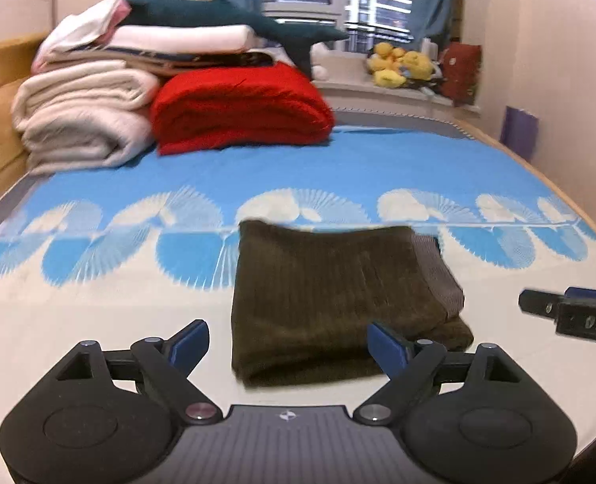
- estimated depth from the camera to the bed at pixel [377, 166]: 83.4 cm
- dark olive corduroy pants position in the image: [333, 302]
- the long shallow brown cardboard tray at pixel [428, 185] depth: not in view
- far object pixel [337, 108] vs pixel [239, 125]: pixel [337, 108]
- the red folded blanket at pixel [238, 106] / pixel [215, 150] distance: 16.4 cm
